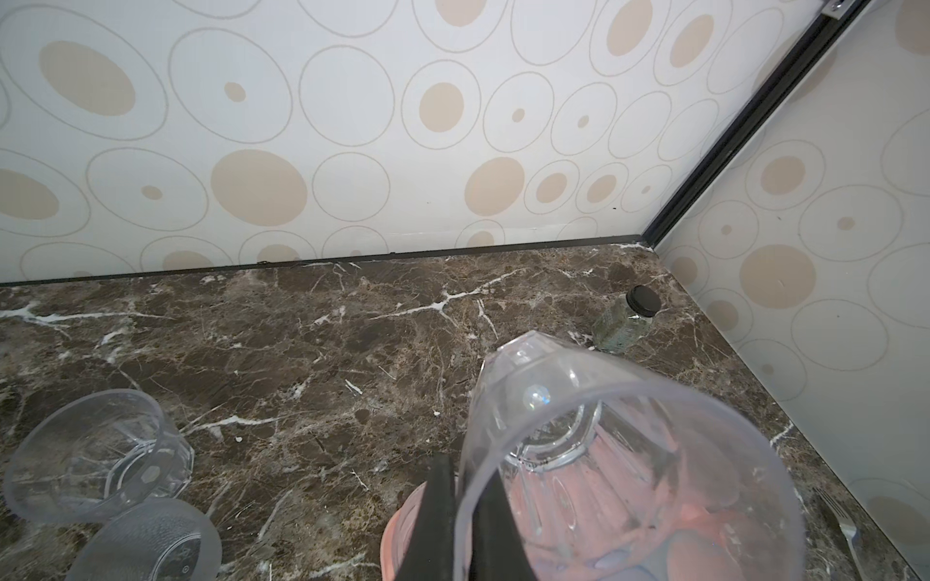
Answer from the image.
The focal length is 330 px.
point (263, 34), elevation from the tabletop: 0.257m
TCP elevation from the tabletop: 0.286m
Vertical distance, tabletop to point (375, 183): 0.102m
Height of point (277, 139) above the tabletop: 0.158m
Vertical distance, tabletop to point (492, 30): 0.289m
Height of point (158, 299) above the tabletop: 0.000m
